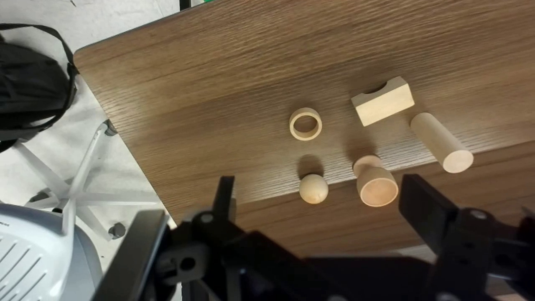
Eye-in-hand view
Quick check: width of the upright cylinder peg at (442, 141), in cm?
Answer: That'd be about 2.9cm.
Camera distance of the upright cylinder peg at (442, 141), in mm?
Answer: Roughly 334mm.
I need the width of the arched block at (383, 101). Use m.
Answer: About 0.033m.
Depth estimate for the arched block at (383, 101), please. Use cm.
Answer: The camera is 35.3cm from the arched block at (383, 101).
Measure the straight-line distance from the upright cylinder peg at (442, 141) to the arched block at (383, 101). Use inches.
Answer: I'd say 3.0in.
